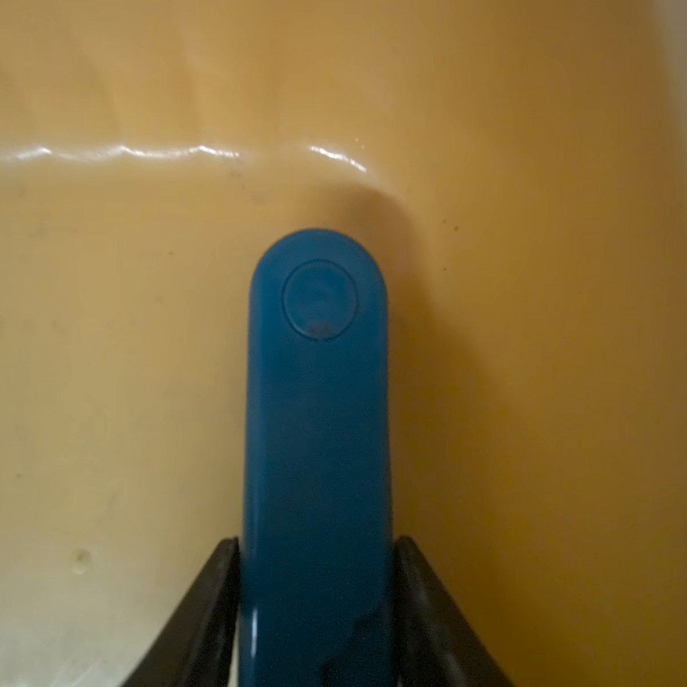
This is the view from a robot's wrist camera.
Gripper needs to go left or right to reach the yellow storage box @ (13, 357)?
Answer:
left
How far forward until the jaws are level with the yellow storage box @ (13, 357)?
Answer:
about 26 millimetres
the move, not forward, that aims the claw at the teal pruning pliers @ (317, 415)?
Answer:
left 1 millimetre; up 40 millimetres
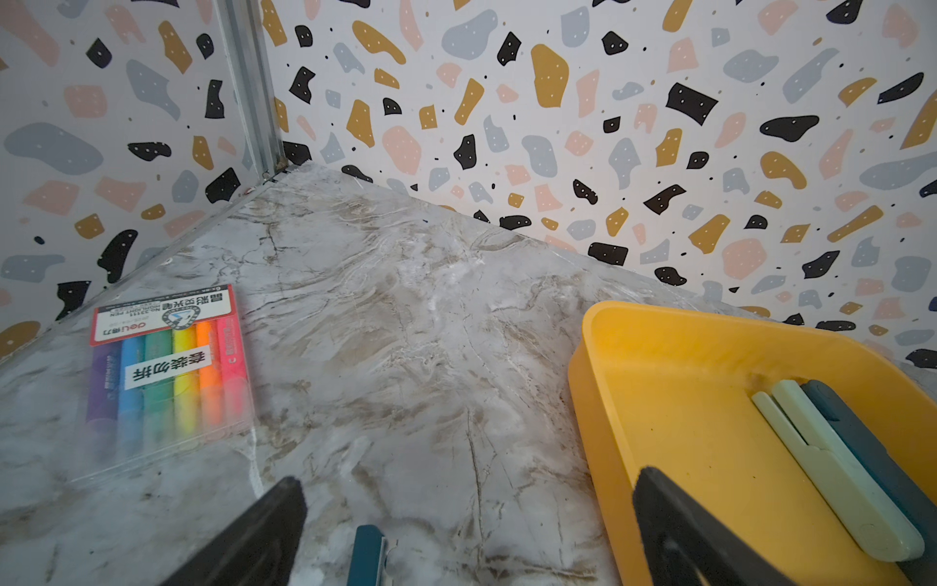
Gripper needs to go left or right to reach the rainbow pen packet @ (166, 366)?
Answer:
left
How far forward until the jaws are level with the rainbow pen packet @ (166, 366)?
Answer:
about 131 millimetres
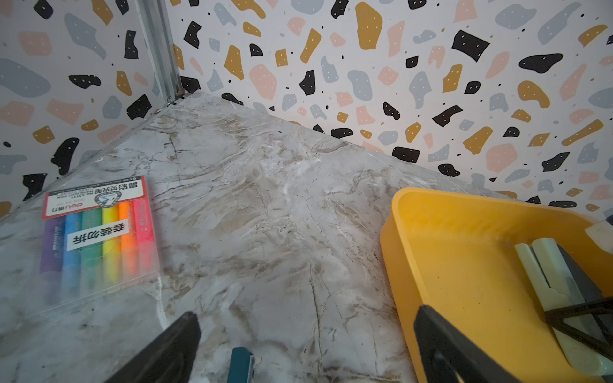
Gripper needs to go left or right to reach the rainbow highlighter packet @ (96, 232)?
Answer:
left
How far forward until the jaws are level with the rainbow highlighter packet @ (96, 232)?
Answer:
about 120 millimetres
